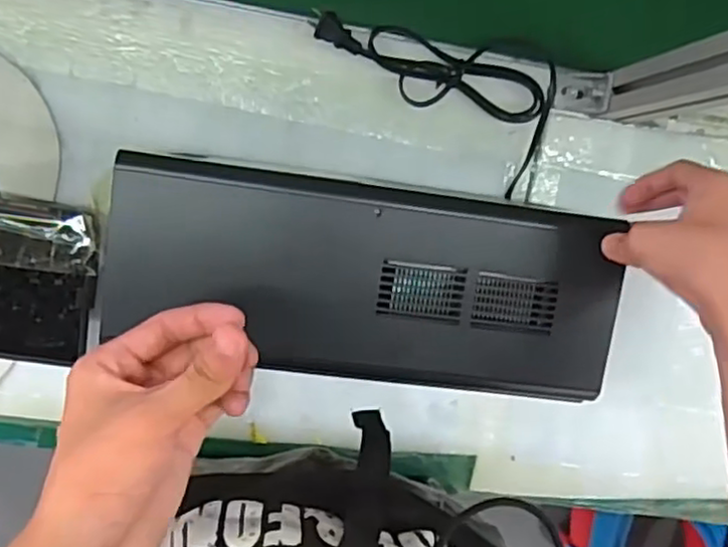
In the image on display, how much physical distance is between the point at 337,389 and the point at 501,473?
195mm

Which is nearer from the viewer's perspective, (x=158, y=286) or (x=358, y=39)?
(x=158, y=286)

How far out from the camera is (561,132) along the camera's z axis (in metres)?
0.658

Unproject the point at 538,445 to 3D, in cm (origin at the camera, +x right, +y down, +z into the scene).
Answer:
(17.9, 17.7, 70.4)

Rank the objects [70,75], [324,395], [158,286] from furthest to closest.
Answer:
1. [324,395]
2. [70,75]
3. [158,286]

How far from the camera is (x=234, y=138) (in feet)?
2.089

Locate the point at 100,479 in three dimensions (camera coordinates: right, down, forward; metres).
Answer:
(-0.113, 0.088, 0.293)

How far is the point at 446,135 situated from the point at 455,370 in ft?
0.831

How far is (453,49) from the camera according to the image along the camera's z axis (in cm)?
62.6

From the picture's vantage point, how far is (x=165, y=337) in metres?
0.339

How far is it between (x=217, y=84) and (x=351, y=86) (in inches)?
4.78

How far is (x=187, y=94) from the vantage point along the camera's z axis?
62.0 centimetres

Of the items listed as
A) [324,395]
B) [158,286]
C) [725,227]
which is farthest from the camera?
[324,395]

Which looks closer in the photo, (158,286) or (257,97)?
(158,286)

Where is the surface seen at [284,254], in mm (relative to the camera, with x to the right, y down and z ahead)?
(-56, -13, 481)

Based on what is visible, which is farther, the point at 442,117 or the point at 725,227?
the point at 442,117

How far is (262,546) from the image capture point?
14.53 inches

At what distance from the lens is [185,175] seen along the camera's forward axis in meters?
0.457

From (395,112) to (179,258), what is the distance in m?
0.267

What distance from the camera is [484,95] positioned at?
627 mm

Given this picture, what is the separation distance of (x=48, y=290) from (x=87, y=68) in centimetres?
19.9

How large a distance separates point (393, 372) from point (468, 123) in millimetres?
267

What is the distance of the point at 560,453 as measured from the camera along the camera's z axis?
711mm
